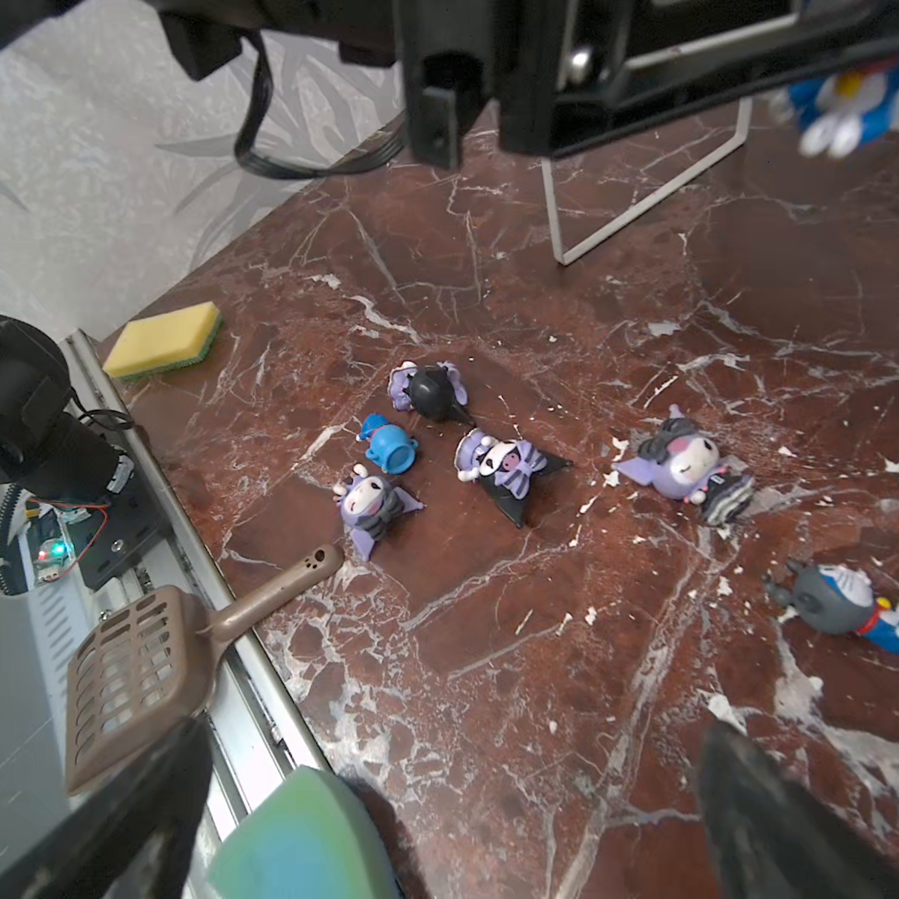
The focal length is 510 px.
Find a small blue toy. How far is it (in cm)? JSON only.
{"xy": [391, 451], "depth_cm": 34.5}
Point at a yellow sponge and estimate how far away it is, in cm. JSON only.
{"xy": [166, 341], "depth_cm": 52.9}
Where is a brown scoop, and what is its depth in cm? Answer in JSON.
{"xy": [146, 663], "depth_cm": 30.7}
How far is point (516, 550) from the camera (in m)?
0.304
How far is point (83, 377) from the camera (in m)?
0.587
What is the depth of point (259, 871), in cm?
22.1
